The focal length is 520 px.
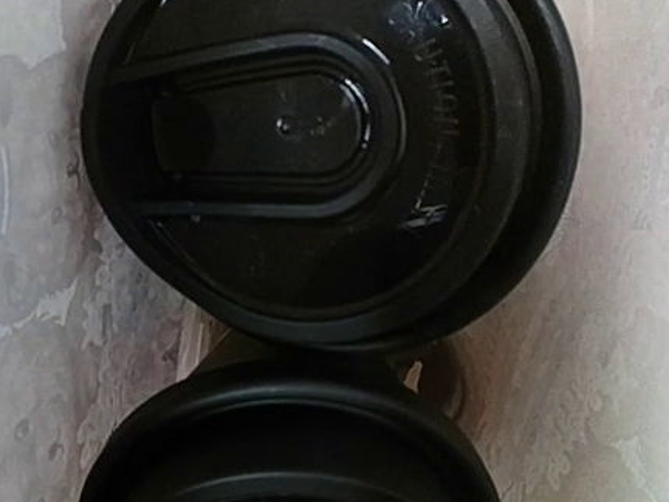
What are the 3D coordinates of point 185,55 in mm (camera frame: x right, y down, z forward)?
(-26, -36, 87)

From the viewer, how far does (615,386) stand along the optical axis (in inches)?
6.63

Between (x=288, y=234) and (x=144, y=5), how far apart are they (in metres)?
0.052

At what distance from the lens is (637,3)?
0.153 meters

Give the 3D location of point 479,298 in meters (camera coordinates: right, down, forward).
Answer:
(0.028, 0.009, 0.098)

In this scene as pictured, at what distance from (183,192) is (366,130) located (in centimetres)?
3.5

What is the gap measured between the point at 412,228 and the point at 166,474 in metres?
0.057

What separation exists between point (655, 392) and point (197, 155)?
16.7 cm

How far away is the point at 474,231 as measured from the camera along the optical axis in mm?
87

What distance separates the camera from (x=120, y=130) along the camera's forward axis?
9.4 centimetres

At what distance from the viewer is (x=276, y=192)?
9.1cm

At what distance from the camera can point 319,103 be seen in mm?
85

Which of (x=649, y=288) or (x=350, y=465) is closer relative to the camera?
(x=350, y=465)

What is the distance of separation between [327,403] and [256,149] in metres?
0.045

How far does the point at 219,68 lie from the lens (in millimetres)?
87

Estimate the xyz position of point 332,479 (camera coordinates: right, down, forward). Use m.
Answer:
(0.000, 0.032, 0.070)

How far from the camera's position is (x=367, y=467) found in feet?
0.240

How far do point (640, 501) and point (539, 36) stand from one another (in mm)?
167

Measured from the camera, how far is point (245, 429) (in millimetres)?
78

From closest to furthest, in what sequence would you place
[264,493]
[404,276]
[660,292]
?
[264,493] → [404,276] → [660,292]

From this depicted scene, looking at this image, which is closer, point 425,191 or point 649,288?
point 425,191

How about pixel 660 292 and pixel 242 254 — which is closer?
pixel 242 254

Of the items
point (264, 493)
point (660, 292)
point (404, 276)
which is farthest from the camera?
point (660, 292)
